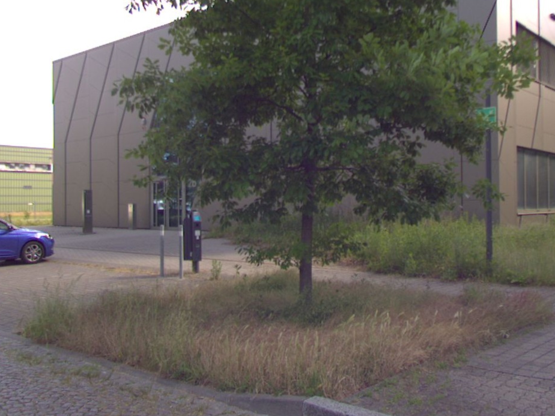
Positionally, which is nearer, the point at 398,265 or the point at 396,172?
the point at 396,172

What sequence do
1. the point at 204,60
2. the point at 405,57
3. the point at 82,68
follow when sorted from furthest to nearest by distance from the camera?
the point at 82,68 → the point at 204,60 → the point at 405,57

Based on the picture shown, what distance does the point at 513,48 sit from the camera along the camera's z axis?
276 inches

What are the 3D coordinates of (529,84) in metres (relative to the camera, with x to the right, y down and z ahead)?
(2.25, -1.07, 5.34)

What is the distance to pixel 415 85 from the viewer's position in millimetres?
5674

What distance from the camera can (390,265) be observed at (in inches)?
495

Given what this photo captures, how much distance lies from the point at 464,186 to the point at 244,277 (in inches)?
182

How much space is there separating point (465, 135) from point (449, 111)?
687mm

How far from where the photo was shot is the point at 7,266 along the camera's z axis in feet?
54.0

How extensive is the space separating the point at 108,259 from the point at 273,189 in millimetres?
11168

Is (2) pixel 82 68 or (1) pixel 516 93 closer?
(1) pixel 516 93

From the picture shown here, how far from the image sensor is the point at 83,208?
34.1 meters

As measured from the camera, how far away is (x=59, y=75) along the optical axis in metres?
36.0

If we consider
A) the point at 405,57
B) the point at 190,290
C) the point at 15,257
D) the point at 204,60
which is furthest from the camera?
the point at 15,257

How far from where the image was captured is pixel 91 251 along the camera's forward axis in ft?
65.7

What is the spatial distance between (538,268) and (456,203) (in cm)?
333

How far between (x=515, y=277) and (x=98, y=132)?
27.0m

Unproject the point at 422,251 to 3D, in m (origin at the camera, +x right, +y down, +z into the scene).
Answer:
(3.09, 0.89, 12.80)

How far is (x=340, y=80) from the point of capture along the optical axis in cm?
664

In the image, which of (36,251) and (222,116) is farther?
(36,251)

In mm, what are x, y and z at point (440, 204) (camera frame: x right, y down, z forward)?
(2113, -45, 7786)

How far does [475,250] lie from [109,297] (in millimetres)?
6865

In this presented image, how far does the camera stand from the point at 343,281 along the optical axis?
38.3ft
